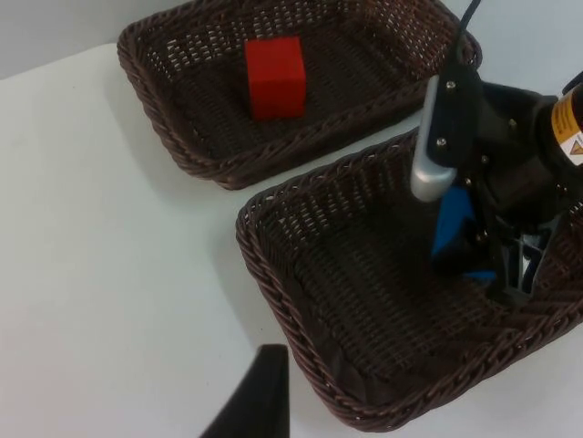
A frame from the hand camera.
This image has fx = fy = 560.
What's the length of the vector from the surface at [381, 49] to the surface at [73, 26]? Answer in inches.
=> It comes to 12.2 inches.
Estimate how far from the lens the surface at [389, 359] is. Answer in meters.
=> Looks like 0.416 meters.
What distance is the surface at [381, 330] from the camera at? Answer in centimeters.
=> That's 42.8 centimeters.
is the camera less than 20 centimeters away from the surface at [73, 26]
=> nope
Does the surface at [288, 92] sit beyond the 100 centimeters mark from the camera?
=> nope
